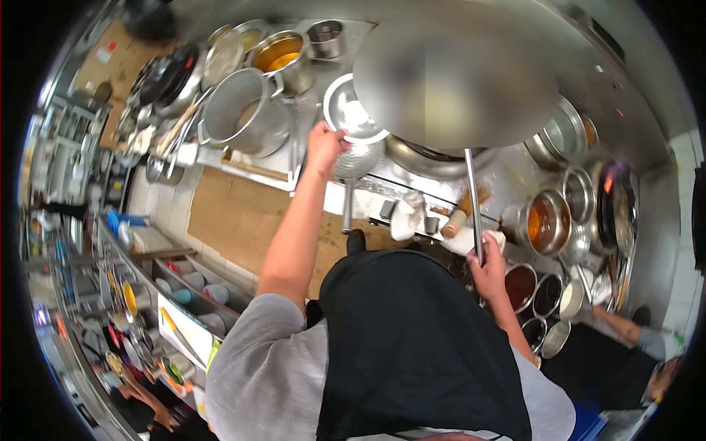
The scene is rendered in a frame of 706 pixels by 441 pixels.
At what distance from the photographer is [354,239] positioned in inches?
56.51

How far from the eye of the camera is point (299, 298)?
0.41m

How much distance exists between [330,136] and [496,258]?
0.45 m

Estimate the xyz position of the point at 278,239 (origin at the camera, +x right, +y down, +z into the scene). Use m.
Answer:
(-0.163, 0.041, 0.408)

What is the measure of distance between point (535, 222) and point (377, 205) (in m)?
0.68

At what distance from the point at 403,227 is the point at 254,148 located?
0.62 m

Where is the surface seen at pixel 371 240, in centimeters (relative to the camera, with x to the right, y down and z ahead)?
(5.2, 15.3, 152.8)

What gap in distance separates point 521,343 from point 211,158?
124.5 cm

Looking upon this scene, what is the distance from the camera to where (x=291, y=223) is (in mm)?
417

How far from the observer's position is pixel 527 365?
193 millimetres

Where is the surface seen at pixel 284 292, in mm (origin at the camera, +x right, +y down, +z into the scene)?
(-147, 137, 383)

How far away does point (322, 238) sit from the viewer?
5.174 feet

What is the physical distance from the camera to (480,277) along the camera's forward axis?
426 mm

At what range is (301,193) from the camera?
0.43 meters

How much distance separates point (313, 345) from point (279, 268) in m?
0.21

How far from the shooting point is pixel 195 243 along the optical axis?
1.60 meters

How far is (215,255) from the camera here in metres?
1.56

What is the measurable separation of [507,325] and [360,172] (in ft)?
2.19
